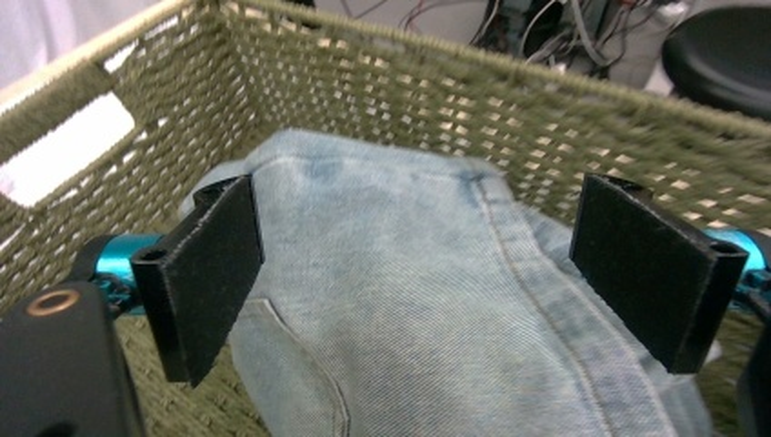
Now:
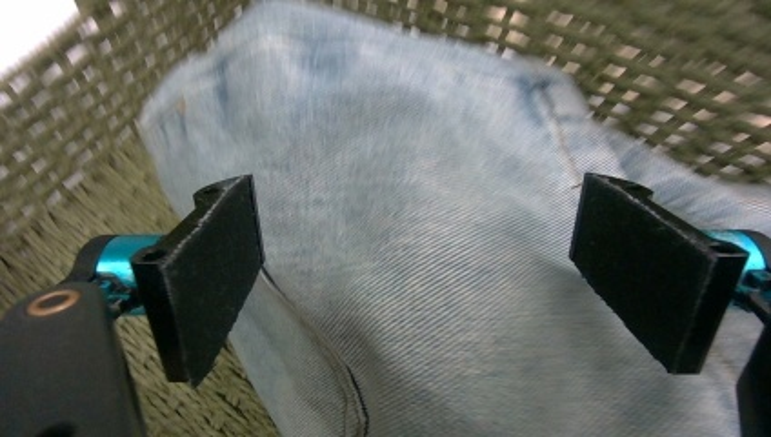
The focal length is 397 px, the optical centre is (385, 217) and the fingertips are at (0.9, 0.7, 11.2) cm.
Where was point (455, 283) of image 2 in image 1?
[405, 315]
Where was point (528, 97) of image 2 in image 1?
[466, 187]
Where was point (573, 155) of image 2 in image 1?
[499, 228]
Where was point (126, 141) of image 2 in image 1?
[155, 221]
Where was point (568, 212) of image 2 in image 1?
[494, 269]
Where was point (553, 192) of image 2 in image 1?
[484, 255]
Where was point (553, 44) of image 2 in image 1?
[488, 146]
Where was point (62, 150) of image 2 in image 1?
[107, 229]
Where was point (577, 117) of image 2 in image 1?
[503, 200]
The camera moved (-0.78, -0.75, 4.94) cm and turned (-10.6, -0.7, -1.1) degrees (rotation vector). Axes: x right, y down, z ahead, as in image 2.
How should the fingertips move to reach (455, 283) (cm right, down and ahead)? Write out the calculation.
Match in image 1: (405, 315)
Lens distortion: small
Without the rotation = (405, 315) rotated by (10.6, 0.7, 1.1) degrees = (408, 240)
Disparity in x = 408 - 455 = -47 px
Pixels from centre = 408 - 385 = 23 px
Depth = (focal length × move right - pixels from centre × move ahead) / disparity = (397 × (-0.78) - 23 × 4.94) / (-47) = (-309.66 - 113.62) / (-47) = -423.28 / (-47) = 9.0 cm
Right of the camera = (x - centre x) × depth / focal length = (455 - 385) × 9.0 / 397 = 1.6 cm
Down from the camera = (y - centre y) × depth / focal length = (283 - 217) × 9.0 / 397 = 1.5 cm
Offset = (right, down, depth) - fingertips = (1.6, 1.5, 9.0) - (0.9, 0.7, 11.2) = (0.7, 0.8, -2.2) cm
Between the fingers? yes
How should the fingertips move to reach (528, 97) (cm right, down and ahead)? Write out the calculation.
Match in image 1: (466, 187)
Lens distortion: small
Without the rotation = (466, 187) rotated by (10.6, 0.7, 1.1) degrees = (475, 113)
Disparity in x = 475 - 528 = -53 px
Pixels from centre = 475 - 385 = 90 px
Depth = (focal length × move right - pixels from centre × move ahead) / disparity = (397 × (-0.78) - 90 × 4.94) / (-53) = (-309.66 - 444.6) / (-53) = -754.26 / (-53) = 14.2 cm
Right of the camera = (x - centre x) × depth / focal length = (528 - 385) × 14.2 / 397 = 5.1 cm
Down from the camera = (y - centre y) × depth / focal length = (97 - 217) × 14.2 / 397 = -4.3 cm
Offset = (right, down, depth) - fingertips = (5.1, -4.3, 14.2) - (0.9, 0.7, 11.2) = (4.2, -5.0, 3.0) cm
Between the fingers? no
